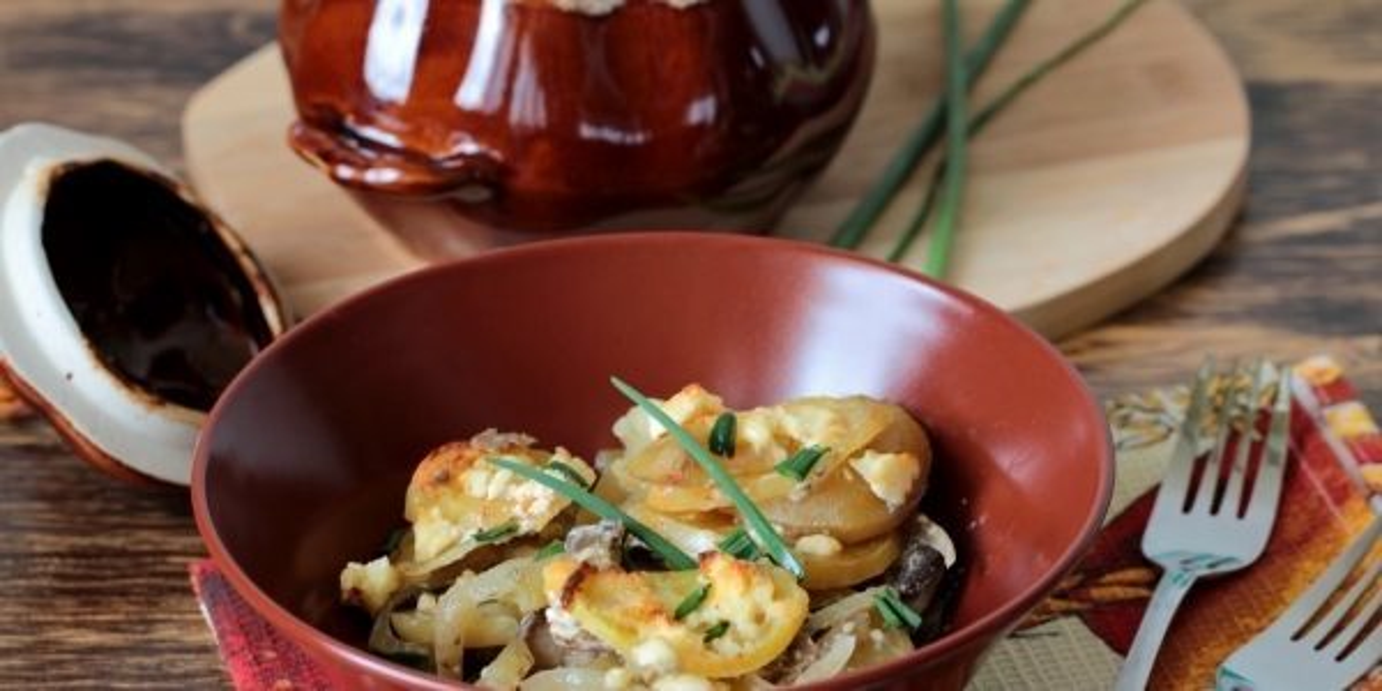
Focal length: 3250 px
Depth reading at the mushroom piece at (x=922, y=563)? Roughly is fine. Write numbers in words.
Sixty-one centimetres
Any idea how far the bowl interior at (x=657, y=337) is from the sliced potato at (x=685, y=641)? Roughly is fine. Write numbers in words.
Twelve centimetres
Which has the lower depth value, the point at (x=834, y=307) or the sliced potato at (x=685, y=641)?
The sliced potato at (x=685, y=641)
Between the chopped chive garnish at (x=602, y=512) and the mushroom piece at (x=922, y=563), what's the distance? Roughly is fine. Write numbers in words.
Six centimetres
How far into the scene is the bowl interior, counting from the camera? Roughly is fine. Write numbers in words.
Sixty-seven centimetres
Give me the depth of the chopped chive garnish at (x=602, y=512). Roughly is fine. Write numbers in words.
Sixty-one centimetres
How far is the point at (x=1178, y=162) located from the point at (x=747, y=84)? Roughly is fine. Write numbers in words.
Fifteen centimetres
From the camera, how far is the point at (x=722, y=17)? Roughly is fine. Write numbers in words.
Seventy-three centimetres
